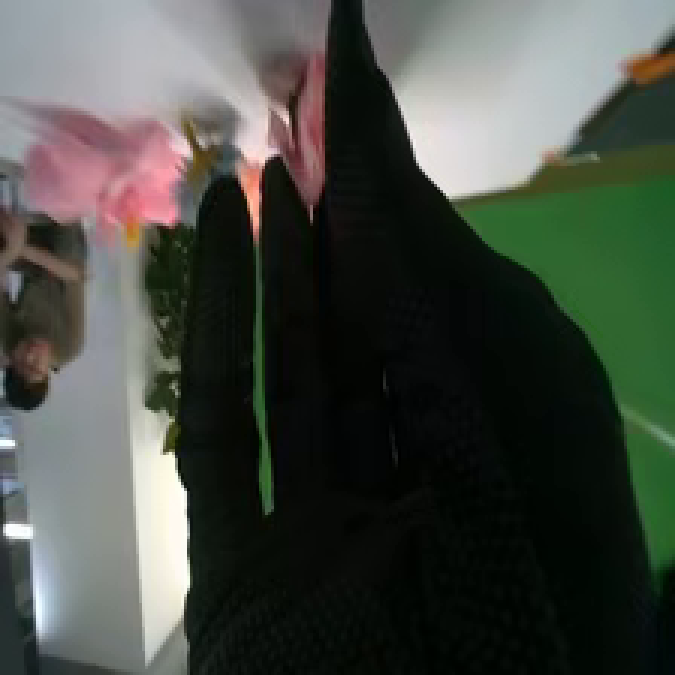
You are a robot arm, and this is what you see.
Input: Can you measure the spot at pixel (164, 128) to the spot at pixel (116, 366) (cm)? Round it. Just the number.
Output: 326
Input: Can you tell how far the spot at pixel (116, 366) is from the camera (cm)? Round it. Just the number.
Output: 286
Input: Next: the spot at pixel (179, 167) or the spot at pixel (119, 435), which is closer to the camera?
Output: spot at pixel (179, 167)
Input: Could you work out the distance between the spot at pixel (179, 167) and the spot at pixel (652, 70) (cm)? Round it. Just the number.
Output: 23
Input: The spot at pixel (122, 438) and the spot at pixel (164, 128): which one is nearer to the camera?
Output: spot at pixel (164, 128)
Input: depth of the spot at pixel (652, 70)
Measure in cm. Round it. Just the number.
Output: 16
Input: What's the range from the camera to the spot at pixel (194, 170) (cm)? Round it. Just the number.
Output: 17
